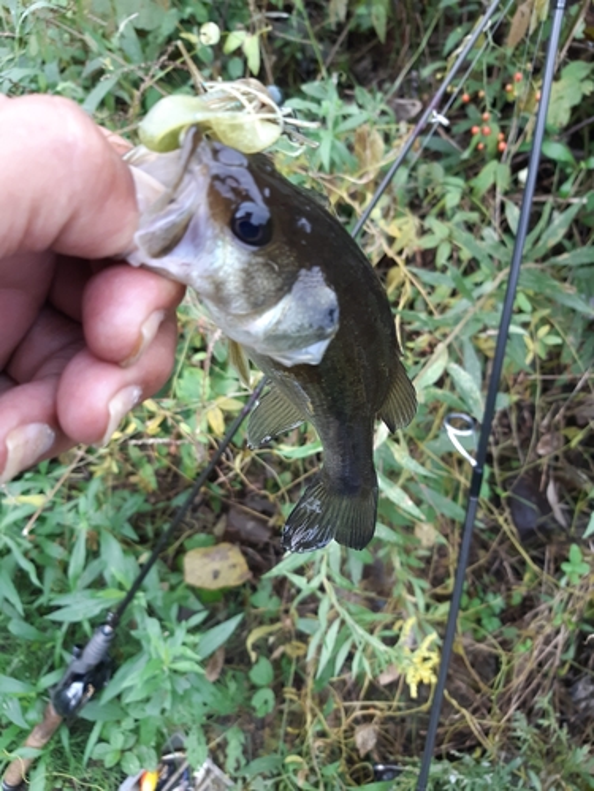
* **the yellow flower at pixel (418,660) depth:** 66.1 cm
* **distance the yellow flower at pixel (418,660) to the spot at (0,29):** 50.6 cm
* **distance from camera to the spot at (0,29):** 59.1 cm
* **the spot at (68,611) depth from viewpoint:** 64.9 cm
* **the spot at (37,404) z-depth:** 45.4 cm
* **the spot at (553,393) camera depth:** 83.0 cm
